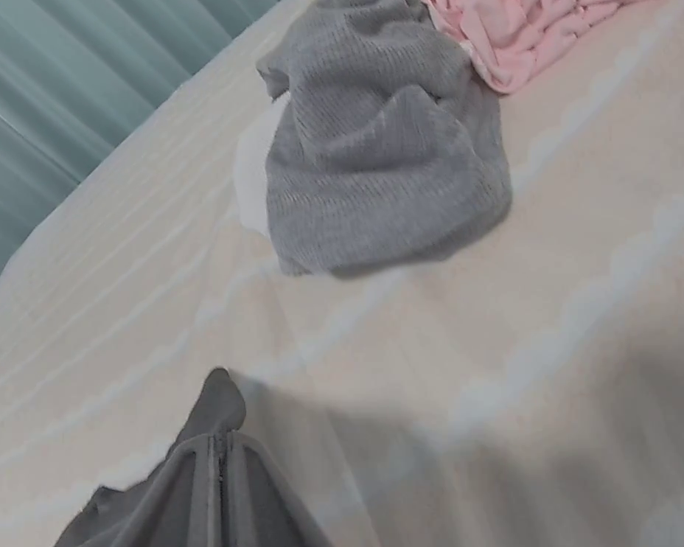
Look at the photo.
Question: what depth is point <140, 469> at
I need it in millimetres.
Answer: 200 mm

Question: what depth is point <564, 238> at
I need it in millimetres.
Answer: 168 mm

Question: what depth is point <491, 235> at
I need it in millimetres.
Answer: 188 mm

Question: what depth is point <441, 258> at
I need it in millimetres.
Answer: 193 mm

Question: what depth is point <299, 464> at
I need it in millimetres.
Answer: 165 mm

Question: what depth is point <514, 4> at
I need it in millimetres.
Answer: 215 mm

